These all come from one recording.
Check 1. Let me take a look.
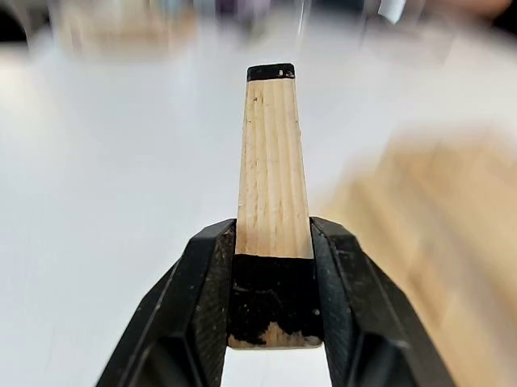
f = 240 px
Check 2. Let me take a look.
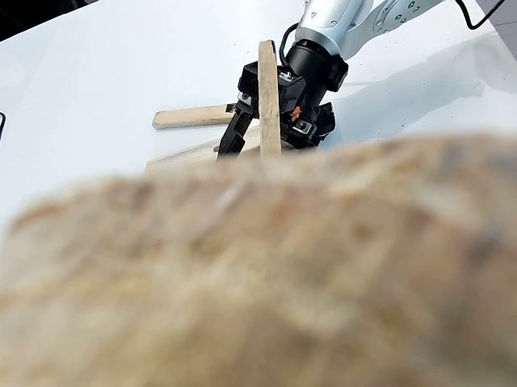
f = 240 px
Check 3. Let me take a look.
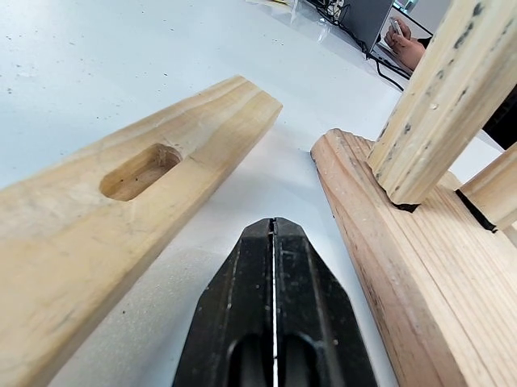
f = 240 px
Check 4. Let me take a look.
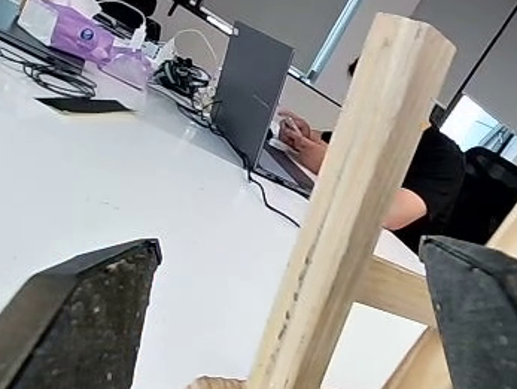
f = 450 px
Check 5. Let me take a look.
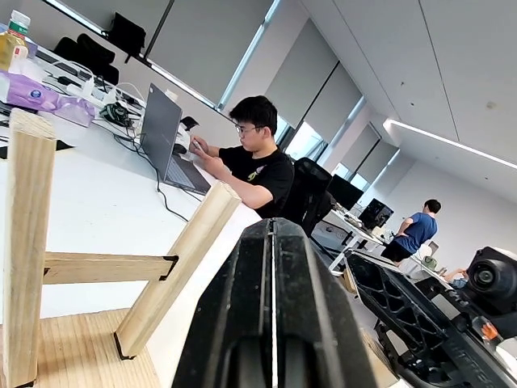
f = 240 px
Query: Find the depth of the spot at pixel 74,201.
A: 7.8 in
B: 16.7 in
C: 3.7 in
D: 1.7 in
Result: B: 16.7 in
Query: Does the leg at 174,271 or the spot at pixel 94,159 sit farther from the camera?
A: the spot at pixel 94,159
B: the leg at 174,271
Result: A: the spot at pixel 94,159
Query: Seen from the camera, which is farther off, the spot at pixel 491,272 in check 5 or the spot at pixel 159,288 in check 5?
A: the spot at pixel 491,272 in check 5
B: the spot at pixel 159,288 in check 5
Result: B: the spot at pixel 159,288 in check 5
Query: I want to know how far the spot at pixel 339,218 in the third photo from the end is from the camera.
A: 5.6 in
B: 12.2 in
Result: A: 5.6 in
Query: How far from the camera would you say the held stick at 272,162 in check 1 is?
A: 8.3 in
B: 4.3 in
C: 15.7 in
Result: B: 4.3 in
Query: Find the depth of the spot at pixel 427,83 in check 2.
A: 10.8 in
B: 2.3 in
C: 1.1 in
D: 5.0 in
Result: A: 10.8 in
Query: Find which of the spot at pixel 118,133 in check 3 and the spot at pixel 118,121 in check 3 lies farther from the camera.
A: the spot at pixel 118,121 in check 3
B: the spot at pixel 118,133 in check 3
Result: A: the spot at pixel 118,121 in check 3
